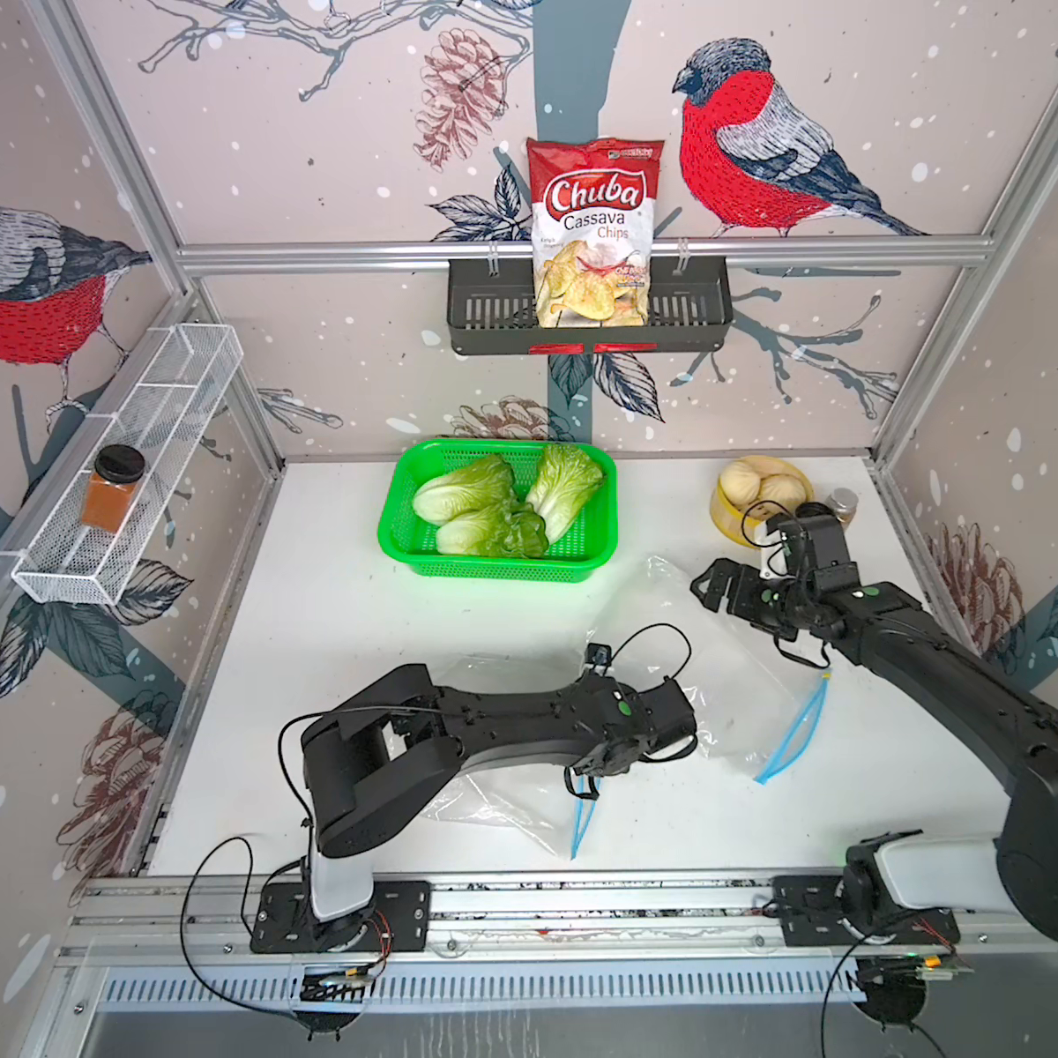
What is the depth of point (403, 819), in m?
0.487
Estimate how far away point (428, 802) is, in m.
0.468
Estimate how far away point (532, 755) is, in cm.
54.5
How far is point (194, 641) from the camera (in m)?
1.018
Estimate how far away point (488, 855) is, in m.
0.820
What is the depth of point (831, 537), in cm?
68.0
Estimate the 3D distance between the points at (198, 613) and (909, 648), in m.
1.009
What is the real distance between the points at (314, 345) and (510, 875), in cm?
87.3
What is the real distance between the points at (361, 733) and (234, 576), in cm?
76.9
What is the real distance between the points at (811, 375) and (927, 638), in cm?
73.7
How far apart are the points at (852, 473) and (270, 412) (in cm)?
109.9
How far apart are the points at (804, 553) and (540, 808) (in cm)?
46.7
